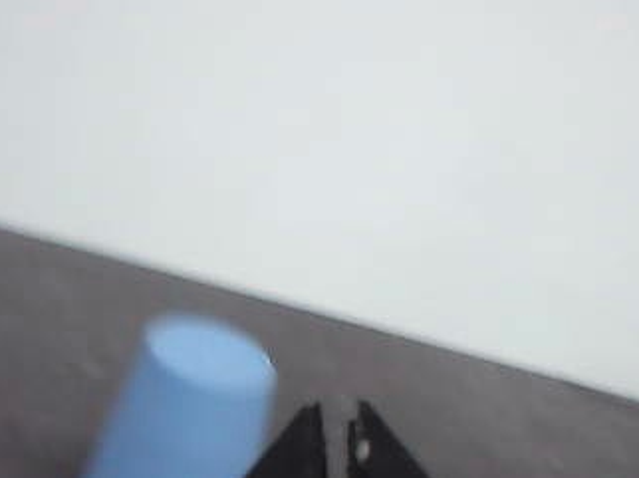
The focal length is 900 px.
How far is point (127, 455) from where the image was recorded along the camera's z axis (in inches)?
14.99

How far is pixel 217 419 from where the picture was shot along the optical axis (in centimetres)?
38.0

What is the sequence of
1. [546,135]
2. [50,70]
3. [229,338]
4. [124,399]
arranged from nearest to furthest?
1. [124,399]
2. [229,338]
3. [50,70]
4. [546,135]

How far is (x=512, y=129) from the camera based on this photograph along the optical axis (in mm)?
759

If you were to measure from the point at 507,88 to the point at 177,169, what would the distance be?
28.2 cm

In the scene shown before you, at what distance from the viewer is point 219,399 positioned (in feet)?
1.238

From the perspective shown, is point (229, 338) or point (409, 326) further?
point (409, 326)

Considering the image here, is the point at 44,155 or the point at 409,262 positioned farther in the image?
the point at 409,262

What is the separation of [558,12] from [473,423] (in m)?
0.337

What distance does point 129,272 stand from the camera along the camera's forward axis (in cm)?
75.0

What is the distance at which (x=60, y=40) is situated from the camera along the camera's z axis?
2.318 feet

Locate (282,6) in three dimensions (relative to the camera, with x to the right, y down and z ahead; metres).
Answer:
(-0.029, -0.184, 0.711)

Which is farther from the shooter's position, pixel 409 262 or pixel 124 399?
pixel 409 262

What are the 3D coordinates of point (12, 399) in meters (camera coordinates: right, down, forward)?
(-0.174, 0.091, 0.521)

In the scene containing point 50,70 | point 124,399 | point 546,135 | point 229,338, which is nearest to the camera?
point 124,399

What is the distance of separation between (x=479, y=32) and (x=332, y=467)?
0.652 metres

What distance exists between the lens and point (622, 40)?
29.21 inches

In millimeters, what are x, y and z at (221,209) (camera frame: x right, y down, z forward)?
(-83, -25, 761)

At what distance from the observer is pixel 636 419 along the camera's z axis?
0.802 m

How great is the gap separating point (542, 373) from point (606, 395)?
6.1cm

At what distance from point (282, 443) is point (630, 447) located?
0.689 m

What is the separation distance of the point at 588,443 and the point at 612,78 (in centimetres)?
30.1

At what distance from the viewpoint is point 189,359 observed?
15.16 inches
